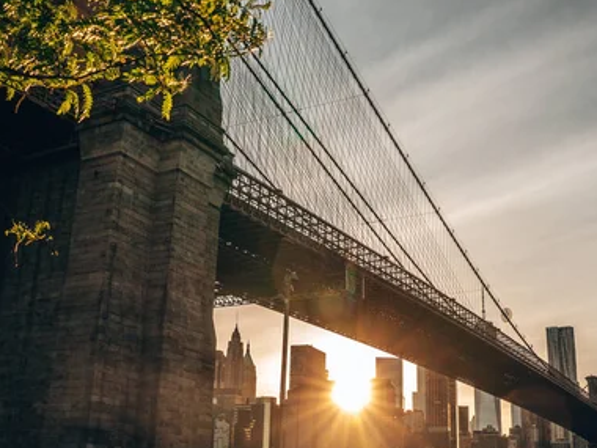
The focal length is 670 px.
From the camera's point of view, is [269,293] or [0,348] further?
[269,293]

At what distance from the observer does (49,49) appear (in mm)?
7170

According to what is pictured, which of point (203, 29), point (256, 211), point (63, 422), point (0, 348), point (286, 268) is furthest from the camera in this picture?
point (286, 268)

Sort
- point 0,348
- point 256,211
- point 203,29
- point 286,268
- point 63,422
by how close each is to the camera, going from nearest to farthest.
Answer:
point 203,29
point 63,422
point 0,348
point 256,211
point 286,268

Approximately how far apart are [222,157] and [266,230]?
7.25m

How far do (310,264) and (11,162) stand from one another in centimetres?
1868

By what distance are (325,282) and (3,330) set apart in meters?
21.9

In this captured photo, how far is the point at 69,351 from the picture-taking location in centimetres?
2447

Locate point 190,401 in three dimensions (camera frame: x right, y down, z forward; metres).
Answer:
(-4.19, 6.93, 26.07)

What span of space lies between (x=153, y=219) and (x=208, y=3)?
74.0 ft

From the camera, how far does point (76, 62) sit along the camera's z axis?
23.5 ft

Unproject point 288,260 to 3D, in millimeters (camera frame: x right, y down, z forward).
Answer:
(-630, 2284, 42092)

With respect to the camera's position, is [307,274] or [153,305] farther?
[307,274]

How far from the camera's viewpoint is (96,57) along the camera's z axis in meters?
6.76

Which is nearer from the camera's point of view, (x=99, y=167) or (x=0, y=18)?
(x=0, y=18)

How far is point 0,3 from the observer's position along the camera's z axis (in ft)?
24.7

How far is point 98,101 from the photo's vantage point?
27.8m

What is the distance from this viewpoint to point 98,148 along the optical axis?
89.8ft

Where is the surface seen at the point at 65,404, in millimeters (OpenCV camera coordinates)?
(-8191, 6358, 23642)

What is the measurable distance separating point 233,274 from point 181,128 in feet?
60.7

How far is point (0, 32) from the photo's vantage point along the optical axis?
7413 millimetres

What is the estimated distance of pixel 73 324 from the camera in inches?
977

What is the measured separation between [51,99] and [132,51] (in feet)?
18.8
